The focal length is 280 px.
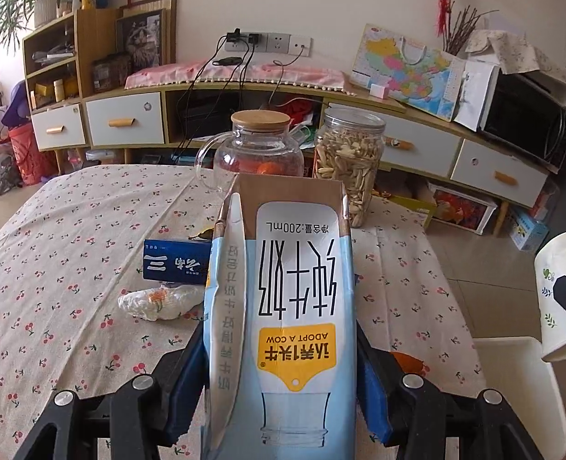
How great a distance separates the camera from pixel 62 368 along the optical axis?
0.600ft

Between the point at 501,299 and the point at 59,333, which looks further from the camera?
the point at 501,299

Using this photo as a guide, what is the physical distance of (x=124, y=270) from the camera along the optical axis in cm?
29.2

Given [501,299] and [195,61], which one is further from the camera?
[195,61]

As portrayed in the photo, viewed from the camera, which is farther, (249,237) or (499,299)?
(499,299)

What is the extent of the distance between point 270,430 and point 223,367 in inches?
1.05

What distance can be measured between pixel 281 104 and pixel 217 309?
919 mm

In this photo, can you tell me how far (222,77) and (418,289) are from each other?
2.830 ft

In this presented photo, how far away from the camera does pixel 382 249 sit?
367 millimetres

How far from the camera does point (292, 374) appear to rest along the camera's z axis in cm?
8.5

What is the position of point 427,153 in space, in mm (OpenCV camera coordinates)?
(498, -273, 869)

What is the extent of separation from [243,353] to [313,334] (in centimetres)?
2.5

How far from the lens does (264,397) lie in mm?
80

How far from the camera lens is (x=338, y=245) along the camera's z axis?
110 mm

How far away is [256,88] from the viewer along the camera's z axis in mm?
826

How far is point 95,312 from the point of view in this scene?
239 mm

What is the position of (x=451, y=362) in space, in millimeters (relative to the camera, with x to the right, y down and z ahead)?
(179, 134, 236)
